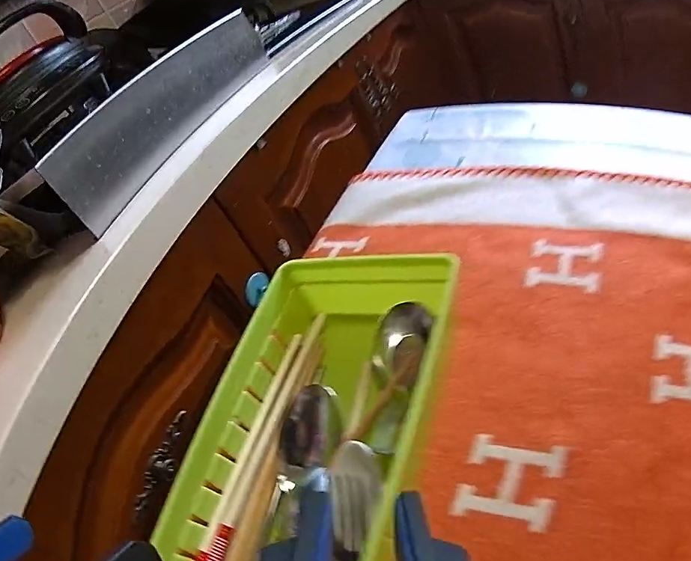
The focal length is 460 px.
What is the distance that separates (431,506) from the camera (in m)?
0.199

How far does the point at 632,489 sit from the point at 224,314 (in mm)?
387

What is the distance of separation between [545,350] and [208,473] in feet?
0.652

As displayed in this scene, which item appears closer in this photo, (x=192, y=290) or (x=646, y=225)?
(x=646, y=225)

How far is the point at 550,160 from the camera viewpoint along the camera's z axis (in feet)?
1.182

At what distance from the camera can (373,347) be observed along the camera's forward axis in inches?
10.69

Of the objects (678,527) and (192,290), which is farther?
(192,290)

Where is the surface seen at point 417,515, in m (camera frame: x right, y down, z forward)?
(0.017, 0.056, 0.099)

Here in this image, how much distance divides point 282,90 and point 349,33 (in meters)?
0.217

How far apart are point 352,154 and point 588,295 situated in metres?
0.485

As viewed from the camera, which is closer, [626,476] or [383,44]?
[626,476]

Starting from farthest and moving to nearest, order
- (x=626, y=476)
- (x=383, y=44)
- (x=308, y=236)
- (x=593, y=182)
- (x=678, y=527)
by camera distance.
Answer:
1. (x=383, y=44)
2. (x=308, y=236)
3. (x=593, y=182)
4. (x=626, y=476)
5. (x=678, y=527)

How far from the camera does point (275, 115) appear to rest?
1.574 ft

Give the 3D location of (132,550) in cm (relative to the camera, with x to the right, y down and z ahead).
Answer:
(-6.4, 7.5, 10.6)

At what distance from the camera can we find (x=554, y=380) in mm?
222

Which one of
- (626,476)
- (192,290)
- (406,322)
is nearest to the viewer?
(626,476)

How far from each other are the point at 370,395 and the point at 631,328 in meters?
0.158

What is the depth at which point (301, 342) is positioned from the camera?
300mm

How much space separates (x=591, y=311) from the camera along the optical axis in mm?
243

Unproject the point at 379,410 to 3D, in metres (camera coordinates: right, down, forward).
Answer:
(0.018, 0.069, 0.236)

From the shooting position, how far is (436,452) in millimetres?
219

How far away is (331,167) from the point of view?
2.048ft

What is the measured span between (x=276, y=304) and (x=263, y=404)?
6.4cm
